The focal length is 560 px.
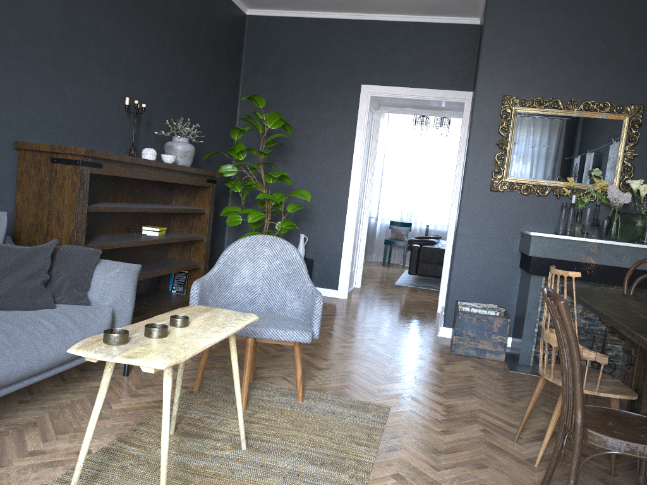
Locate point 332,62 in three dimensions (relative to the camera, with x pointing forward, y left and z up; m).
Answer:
(5.96, -0.09, 2.01)

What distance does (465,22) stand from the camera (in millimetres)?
5625

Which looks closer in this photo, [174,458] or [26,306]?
[174,458]

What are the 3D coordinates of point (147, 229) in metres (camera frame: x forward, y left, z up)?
(4.31, 1.35, 0.17)

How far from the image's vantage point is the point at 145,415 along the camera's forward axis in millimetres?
2481

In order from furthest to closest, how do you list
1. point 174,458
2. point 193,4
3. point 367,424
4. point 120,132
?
point 193,4
point 120,132
point 367,424
point 174,458

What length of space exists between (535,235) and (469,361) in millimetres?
1015

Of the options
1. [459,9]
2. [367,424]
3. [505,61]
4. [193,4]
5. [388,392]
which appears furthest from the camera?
[459,9]

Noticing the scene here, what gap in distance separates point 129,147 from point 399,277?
5.10m

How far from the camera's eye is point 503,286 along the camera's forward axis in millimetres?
4626

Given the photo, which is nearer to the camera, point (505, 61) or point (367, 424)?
point (367, 424)

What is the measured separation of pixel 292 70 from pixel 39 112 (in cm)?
326

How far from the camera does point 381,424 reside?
2663 mm

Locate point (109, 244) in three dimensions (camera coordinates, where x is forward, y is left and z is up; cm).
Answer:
(351, 134, 4)

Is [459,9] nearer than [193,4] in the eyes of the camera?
No

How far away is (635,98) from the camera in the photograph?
4.32 m

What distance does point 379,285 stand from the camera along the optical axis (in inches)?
292

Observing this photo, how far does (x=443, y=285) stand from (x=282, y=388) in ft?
10.4

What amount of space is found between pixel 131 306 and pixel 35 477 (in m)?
1.09

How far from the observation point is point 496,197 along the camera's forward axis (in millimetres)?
4594

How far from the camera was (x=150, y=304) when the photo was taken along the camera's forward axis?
4.30m

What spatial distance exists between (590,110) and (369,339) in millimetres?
2495

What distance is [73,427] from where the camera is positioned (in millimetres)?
2287
